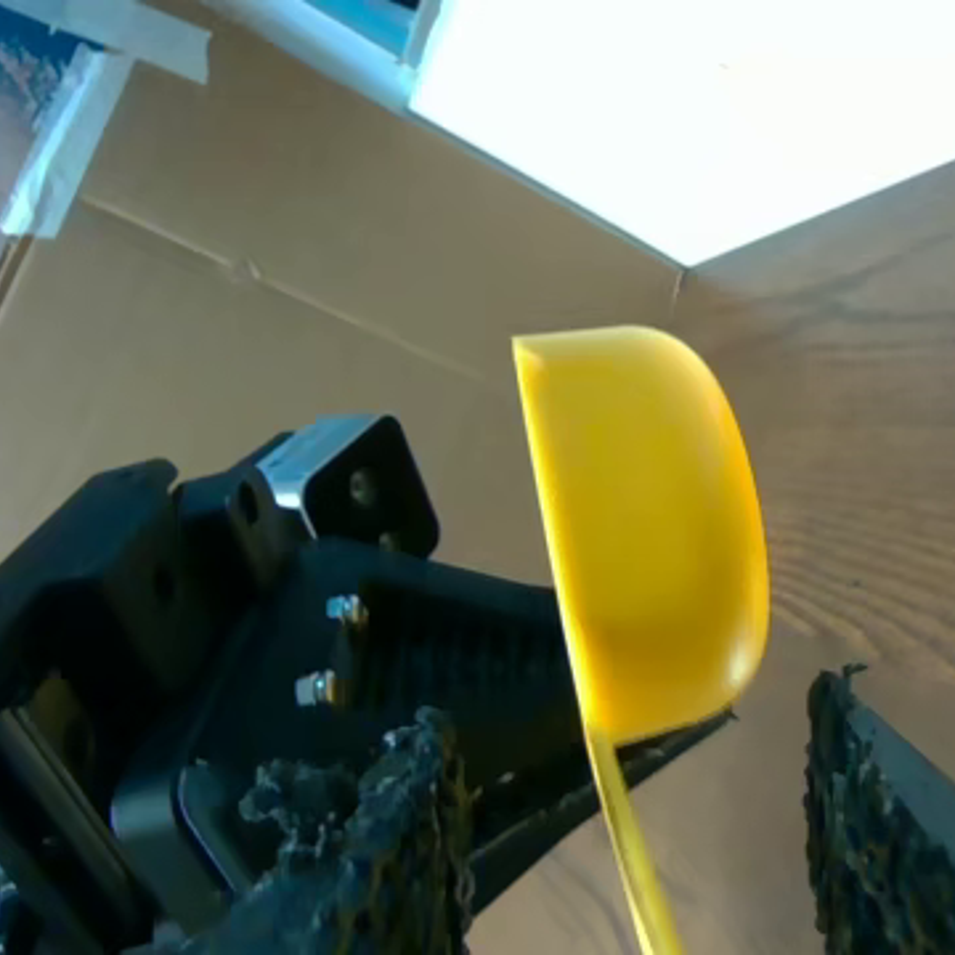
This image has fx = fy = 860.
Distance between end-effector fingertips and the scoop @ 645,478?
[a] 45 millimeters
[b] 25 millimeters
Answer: a
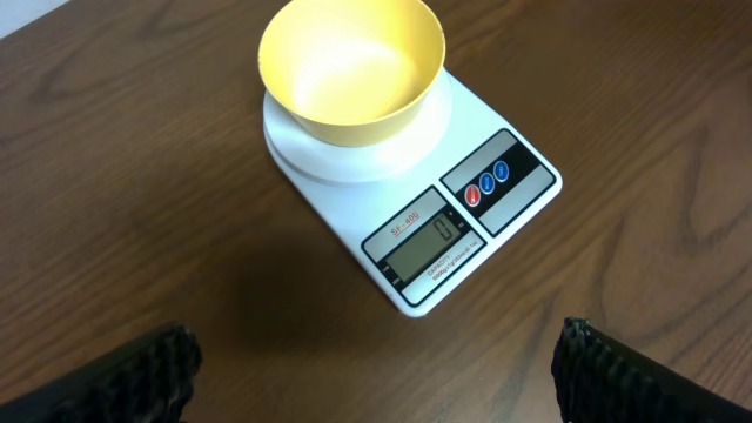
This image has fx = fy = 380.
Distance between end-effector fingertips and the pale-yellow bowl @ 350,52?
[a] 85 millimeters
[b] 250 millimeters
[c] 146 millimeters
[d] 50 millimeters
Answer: b
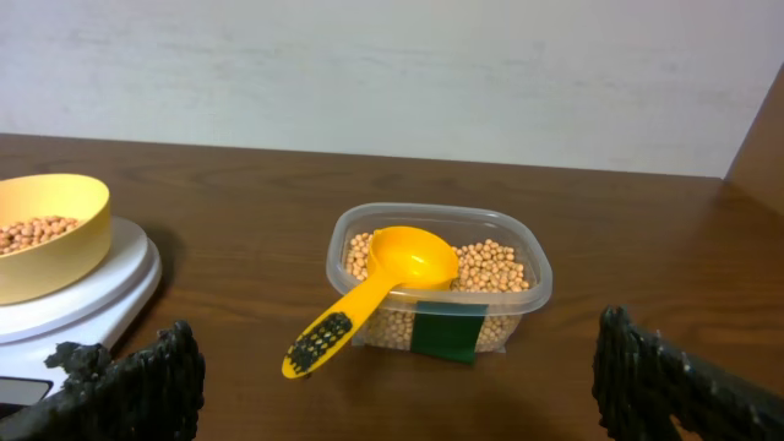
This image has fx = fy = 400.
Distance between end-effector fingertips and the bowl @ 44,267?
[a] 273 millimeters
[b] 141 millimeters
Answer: a
